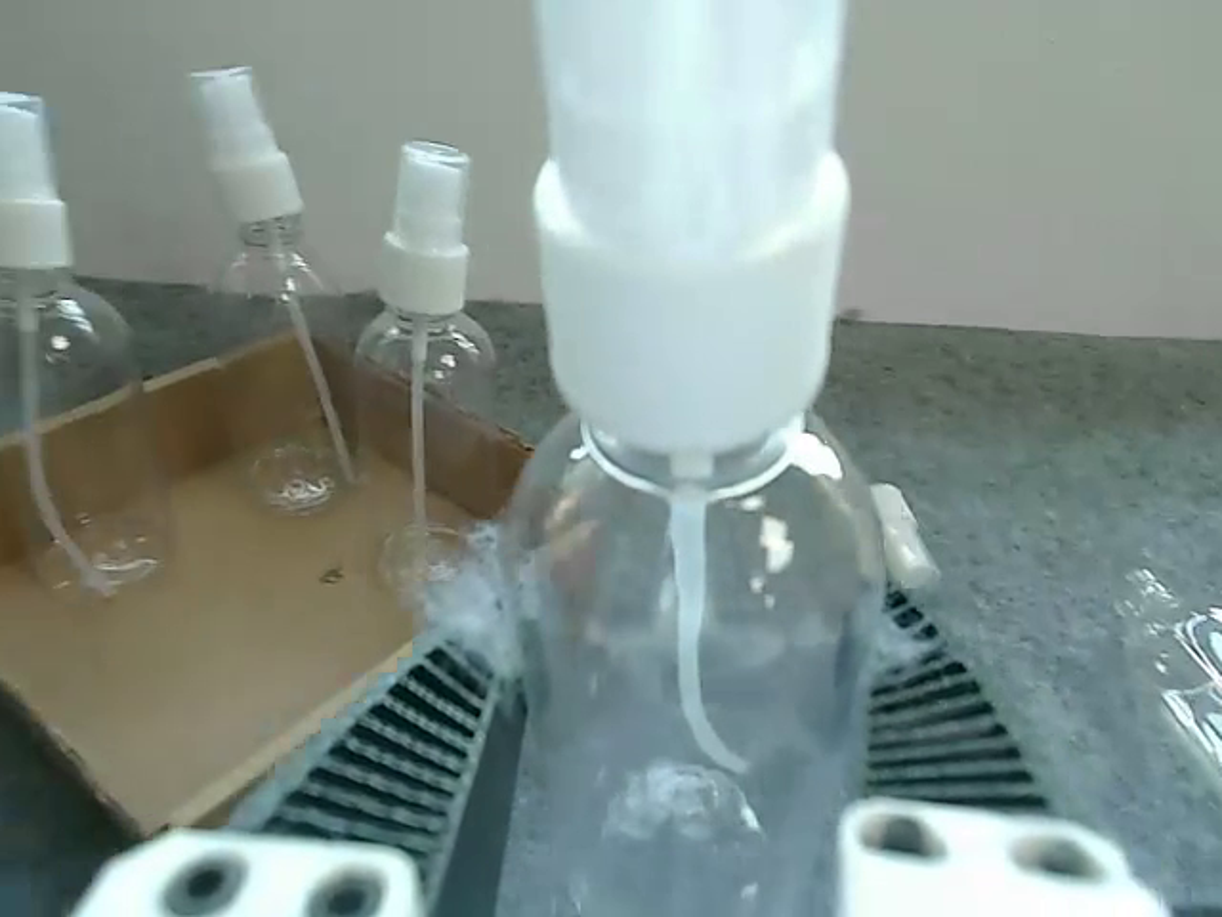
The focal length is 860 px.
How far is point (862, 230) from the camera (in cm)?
46.7
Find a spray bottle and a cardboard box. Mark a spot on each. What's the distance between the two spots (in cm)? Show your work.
Spray bottle: at (422, 348), depth ~ 23.3 cm
Cardboard box: at (180, 686), depth ~ 25.0 cm
Difference across the image ~ 12.0 cm
Depth difference = 25.0 - 23.3 = 1.7 cm
Distance = sqrt(difference across the image**2 + depth difference**2) = sqrt(12.0**2 + 1.7**2) = 12.1 cm
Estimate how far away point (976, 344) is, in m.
0.468
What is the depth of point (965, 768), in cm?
8.5
